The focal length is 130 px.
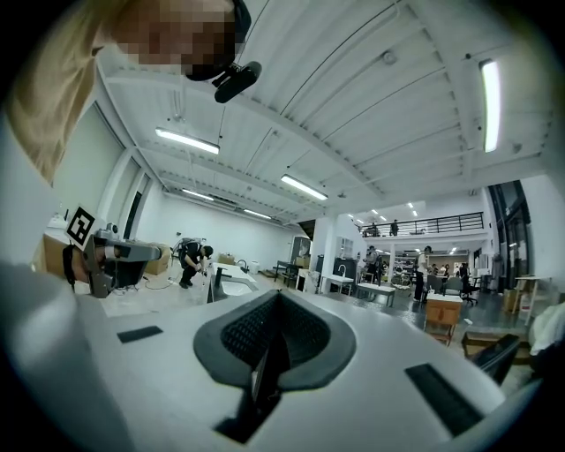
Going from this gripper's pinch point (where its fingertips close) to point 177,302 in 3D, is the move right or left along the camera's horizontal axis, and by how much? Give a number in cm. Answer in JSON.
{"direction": "left", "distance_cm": 171.3}

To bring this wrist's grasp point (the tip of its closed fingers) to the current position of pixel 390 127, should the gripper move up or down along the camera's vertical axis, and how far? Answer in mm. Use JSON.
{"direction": "up", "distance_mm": 1269}

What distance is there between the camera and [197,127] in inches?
67.32

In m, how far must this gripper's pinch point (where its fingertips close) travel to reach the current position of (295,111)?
1.933

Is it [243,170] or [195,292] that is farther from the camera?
[243,170]

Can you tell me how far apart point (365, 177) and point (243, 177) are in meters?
2.704

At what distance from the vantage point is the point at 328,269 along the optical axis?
3.514 m

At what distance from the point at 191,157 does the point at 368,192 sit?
4.083 meters

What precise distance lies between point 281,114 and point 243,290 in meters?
2.119

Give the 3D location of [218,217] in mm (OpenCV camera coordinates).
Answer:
(-2380, -181, 4510)

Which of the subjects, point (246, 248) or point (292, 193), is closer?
point (292, 193)

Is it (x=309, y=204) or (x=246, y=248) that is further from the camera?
(x=246, y=248)

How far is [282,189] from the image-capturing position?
3563mm

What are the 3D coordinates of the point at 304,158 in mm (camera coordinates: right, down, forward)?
(353, -1155, 2244)

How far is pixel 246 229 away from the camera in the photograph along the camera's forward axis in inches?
187.62

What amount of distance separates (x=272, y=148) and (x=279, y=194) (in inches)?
58.87

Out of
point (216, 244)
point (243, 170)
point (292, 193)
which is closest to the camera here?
point (243, 170)

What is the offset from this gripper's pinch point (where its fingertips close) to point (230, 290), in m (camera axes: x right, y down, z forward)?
(-0.499, 0.585, 1.023)

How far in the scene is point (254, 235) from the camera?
4822 mm

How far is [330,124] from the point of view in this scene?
1.471 m

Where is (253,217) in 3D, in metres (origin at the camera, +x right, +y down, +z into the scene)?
(-1.151, -0.189, 4.912)

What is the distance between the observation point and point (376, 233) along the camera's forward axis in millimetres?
4002

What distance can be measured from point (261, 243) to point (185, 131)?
3.999 meters

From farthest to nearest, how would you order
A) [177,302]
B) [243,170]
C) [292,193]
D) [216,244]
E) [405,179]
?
[216,244] > [292,193] > [243,170] > [405,179] > [177,302]

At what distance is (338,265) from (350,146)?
2.994 m

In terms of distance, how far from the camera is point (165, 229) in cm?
377.7

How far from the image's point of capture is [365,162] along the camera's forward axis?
198.1cm
